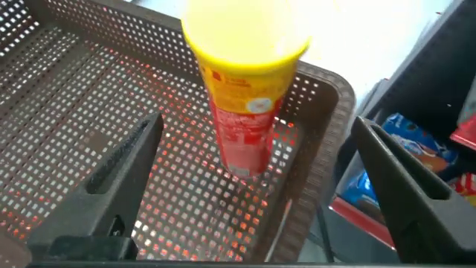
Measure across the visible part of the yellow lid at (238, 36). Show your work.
True size: about 6.1 cm
Edges: (185, 36), (309, 36)
Size in the image = 309 - 185 = 124 px
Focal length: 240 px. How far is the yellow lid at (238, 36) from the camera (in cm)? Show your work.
Distance = focal length * true size / size in the image = 240 * 6.1 / 124 = 11.8 cm
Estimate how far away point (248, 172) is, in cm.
25.0
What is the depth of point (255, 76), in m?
0.12
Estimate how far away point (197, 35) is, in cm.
12.0
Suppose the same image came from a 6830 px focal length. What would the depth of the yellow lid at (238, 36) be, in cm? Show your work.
Distance = focal length * true size / size in the image = 6830 * 6.1 / 124 = 336.0 cm
